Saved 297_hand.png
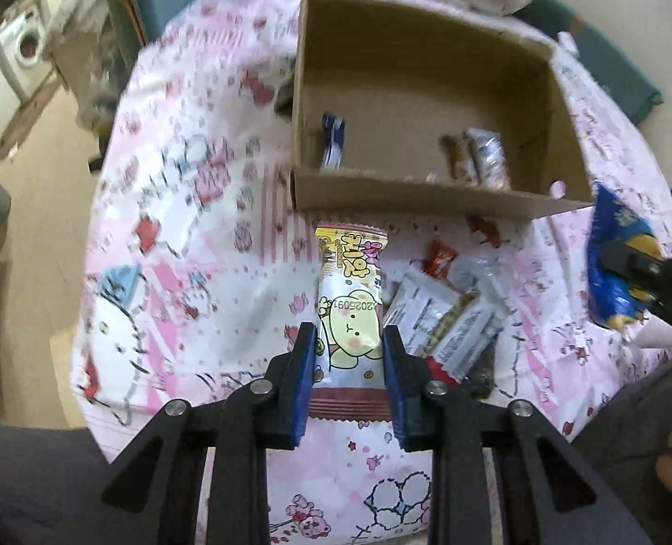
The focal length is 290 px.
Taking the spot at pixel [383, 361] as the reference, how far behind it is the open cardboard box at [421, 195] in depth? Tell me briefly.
Close to 8.5 centimetres.
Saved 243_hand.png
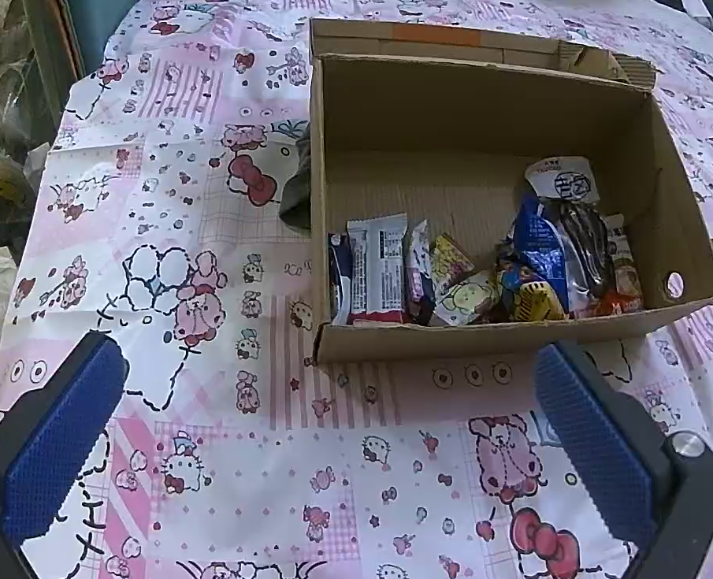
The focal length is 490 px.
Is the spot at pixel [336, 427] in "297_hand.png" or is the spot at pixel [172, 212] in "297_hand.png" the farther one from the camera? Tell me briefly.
The spot at pixel [172, 212] in "297_hand.png", I'd say.
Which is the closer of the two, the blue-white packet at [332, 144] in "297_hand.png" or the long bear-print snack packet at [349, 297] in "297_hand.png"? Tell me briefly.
The long bear-print snack packet.
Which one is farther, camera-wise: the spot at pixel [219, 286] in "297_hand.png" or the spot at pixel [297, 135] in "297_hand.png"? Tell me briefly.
The spot at pixel [219, 286] in "297_hand.png" is more distant.
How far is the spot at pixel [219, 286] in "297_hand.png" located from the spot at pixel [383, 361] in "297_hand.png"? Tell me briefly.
Around 15.3 centimetres, point to point.
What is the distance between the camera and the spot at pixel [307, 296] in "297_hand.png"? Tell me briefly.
That's 22.0 centimetres.
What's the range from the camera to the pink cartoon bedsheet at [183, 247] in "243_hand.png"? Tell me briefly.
The depth is 36.4 centimetres.
